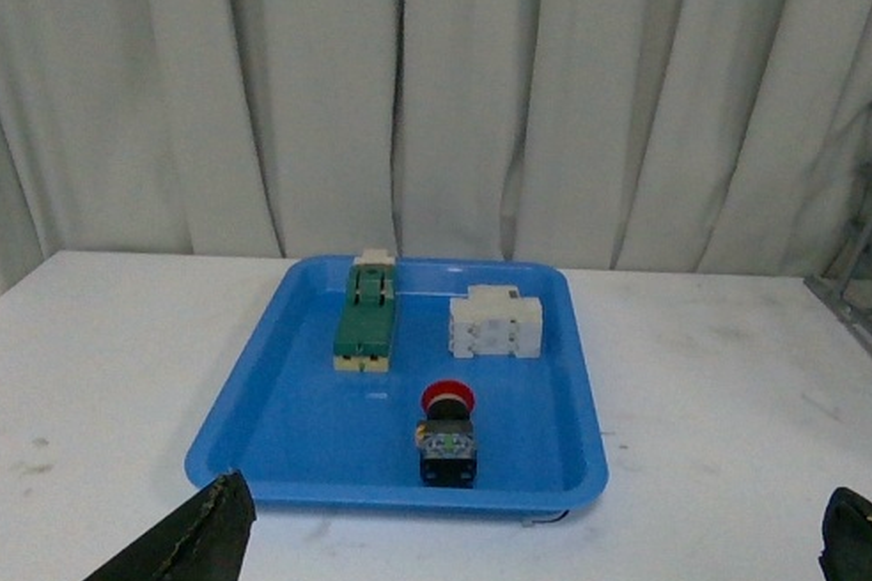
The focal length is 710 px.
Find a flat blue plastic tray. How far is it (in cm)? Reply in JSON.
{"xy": [288, 431], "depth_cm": 50.7}
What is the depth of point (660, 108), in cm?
63.5
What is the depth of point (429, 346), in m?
0.607
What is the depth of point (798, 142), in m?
0.646
